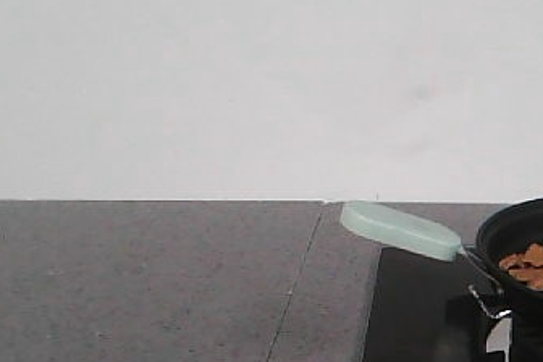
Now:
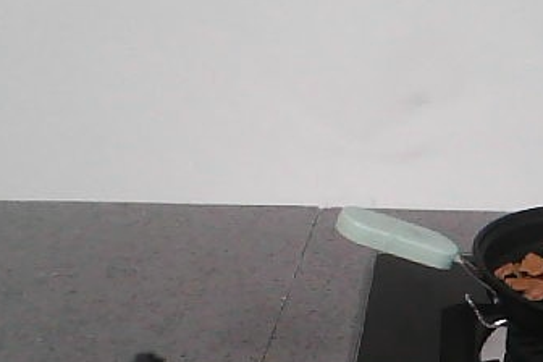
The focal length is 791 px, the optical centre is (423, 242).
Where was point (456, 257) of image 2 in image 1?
[460, 249]
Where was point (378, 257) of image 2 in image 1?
[383, 250]
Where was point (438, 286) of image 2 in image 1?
[442, 278]
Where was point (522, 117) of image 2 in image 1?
[524, 108]
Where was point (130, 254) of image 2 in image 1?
[136, 251]
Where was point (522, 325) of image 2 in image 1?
[526, 316]
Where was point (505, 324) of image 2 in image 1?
[509, 314]
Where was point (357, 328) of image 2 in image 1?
[363, 322]
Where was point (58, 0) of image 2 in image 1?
[61, 0]
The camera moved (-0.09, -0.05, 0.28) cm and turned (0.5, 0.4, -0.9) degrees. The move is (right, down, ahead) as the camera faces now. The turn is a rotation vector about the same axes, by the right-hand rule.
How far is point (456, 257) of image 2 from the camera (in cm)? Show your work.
In image 1: (460, 249)
Lens distortion: small
Without the rotation = (460, 249) rotated by (-0.5, -0.4, 0.9) degrees = (454, 256)
Disparity in x = 454 - 456 = -2 px, too small to triangulate
Depth by eye ≈ 41.2 cm
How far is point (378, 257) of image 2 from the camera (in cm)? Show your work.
In image 1: (383, 250)
Lens distortion: small
Without the rotation = (383, 250) rotated by (-0.5, -0.4, 0.9) degrees = (377, 256)
Disparity in x = 377 - 378 = -1 px, too small to triangulate
Depth by eye ≈ 63.7 cm
